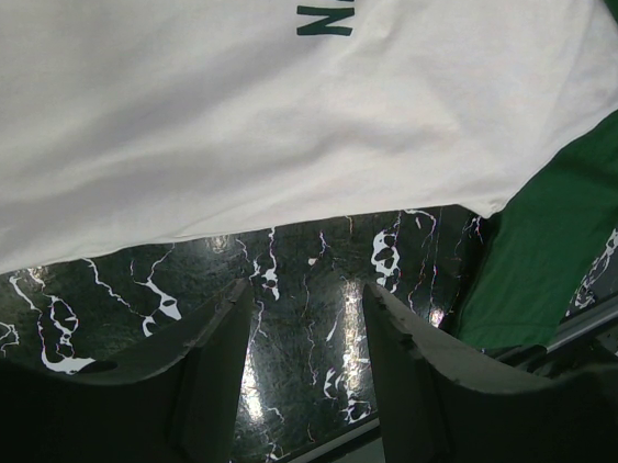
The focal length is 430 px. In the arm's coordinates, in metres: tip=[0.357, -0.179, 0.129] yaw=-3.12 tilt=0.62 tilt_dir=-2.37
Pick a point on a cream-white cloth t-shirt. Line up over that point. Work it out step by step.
Cream-white cloth t-shirt: pixel (168, 104)
Where the gripper would land: (217, 193)
Gap right in the picture ~ -0.019 m
Gap up in the picture ~ 0.047 m
Picture right, in the arm's axes = (cos(yaw), sin(yaw)) = (cos(-3.12), sin(-3.12)) = (-1.000, -0.022)
Picture up, in the arm's axes = (-sin(yaw), cos(yaw)) = (0.022, -1.000)
Move = gap right * picture right + gap up * picture up = -0.019 * (-1.000, -0.022) + 0.047 * (0.022, -1.000) = (0.020, -0.047) m
Target = tip + move = (0.357, -0.179) + (0.020, -0.047) = (0.377, -0.226) m
Distance to move = sqrt(0.020**2 + (-0.047)**2) = 0.051 m
Lined up to begin with (within 0.02 m)? 0.051 >= 0.02, so no
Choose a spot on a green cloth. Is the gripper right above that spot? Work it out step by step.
Green cloth: pixel (550, 232)
Where the gripper would land: (217, 193)
Gap right in the picture ~ 0.321 m
Gap up in the picture ~ -0.093 m
Picture right, in the arm's axes = (cos(yaw), sin(yaw)) = (cos(-3.12), sin(-3.12)) = (-1.000, -0.022)
Picture up, in the arm's axes = (-sin(yaw), cos(yaw)) = (0.022, -1.000)
Move = gap right * picture right + gap up * picture up = 0.321 * (-1.000, -0.022) + (-0.093) * (0.022, -1.000) = (-0.323, 0.086) m
Target = tip + move = (0.357, -0.179) + (-0.323, 0.086) = (0.034, -0.093) m
Distance to move = sqrt((-0.323)**2 + 0.086**2) = 0.334 m
Lined up (within 0.02 m)? 0.334 >= 0.02, so no
